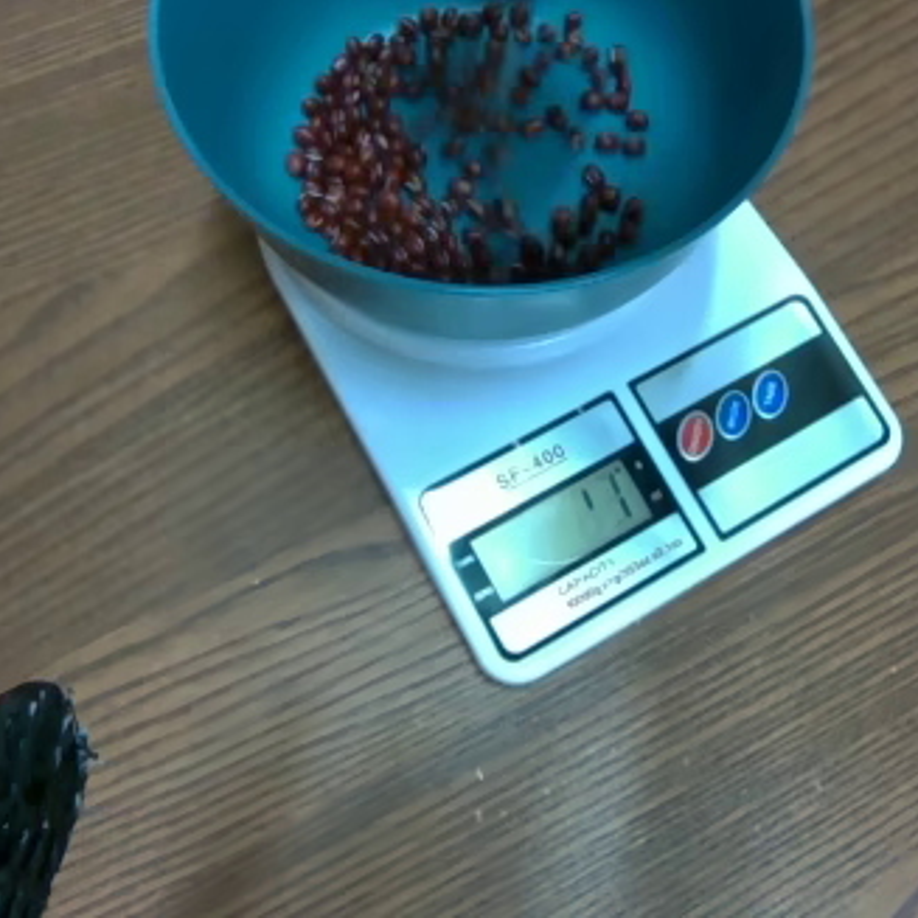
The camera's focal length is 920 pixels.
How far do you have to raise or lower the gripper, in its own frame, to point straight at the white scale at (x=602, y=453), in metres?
0.059 metres down.
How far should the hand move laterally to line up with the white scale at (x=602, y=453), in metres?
0.022 metres to the right.
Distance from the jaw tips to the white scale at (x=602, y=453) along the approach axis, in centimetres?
About 17.1 centimetres.
